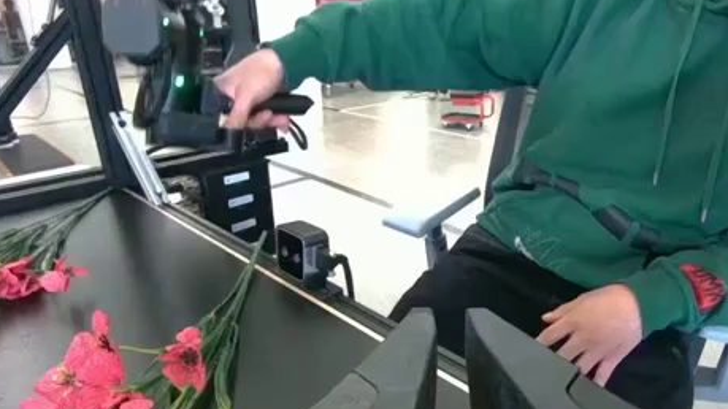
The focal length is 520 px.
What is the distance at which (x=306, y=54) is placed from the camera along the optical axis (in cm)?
60.9

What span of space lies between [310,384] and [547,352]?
28.9 centimetres

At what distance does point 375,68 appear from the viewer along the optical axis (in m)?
0.644

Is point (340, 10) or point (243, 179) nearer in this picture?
point (340, 10)

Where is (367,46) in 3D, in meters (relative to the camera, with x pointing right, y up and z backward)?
(0.005, 0.187, -0.628)

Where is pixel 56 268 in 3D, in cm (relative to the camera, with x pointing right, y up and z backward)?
(-26.8, -5.7, -46.5)

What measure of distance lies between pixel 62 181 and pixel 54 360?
0.446 m

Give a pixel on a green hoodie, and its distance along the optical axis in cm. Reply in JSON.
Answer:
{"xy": [654, 124], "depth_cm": 52.2}

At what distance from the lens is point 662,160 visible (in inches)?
20.51

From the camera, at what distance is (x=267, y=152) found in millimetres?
924

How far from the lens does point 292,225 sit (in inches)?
18.61

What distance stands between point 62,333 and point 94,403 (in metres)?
0.185

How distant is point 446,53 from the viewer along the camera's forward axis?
0.640 meters

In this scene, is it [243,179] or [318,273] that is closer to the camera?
[318,273]

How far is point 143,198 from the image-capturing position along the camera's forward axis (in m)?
0.715

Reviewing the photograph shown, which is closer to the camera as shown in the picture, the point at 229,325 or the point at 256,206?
the point at 229,325

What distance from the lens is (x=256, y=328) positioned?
409mm

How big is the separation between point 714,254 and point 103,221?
0.686m
